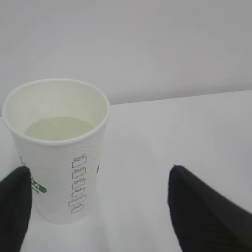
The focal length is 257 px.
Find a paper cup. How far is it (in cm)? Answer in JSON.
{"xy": [56, 149], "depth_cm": 16.8}
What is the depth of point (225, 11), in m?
0.383
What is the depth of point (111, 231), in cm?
23.8
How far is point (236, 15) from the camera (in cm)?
39.0
